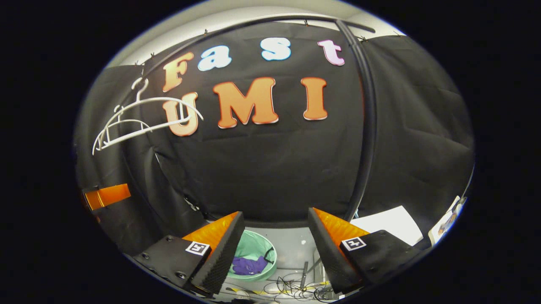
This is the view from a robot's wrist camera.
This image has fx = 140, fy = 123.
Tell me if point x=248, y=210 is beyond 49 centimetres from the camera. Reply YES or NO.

YES

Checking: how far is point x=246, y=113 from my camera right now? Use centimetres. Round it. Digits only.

78

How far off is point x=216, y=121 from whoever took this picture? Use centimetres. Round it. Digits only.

80

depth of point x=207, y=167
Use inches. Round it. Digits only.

37

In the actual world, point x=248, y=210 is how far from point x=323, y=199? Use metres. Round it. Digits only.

0.69

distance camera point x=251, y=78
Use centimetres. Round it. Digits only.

70

